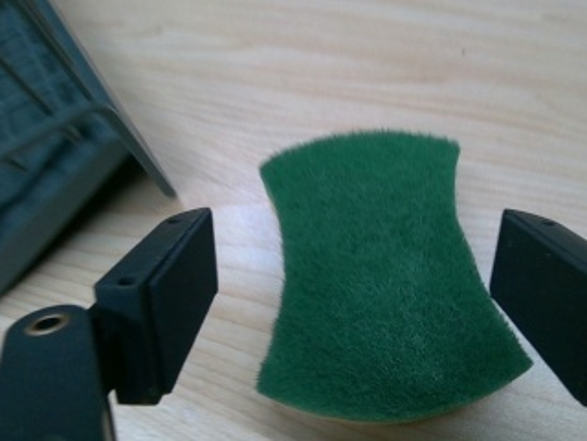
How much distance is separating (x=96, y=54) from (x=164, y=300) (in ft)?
0.785

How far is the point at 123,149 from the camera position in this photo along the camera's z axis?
0.513 feet

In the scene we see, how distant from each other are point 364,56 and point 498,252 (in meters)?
0.155

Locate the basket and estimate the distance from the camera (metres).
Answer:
[15, 149], 0.133 metres

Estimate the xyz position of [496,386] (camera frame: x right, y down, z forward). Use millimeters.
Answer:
(55, 45, 104)

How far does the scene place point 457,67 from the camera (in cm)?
20.0

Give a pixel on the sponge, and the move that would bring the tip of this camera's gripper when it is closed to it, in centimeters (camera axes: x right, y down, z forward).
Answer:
(384, 283), offset (1.1, 1.3, 1.0)

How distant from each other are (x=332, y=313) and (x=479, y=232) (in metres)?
0.074

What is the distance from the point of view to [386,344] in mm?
112

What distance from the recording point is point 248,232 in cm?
17.2

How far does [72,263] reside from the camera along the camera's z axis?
0.180 metres

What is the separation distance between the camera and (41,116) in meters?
0.163

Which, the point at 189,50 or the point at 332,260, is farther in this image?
the point at 189,50

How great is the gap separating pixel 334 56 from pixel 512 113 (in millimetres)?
98

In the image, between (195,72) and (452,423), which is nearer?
(452,423)

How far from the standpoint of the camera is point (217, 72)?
22.8cm

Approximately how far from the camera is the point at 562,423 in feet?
0.388

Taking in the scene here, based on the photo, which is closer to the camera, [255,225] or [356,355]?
[356,355]

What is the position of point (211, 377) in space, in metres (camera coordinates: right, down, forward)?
(-0.029, 0.056, 0.145)
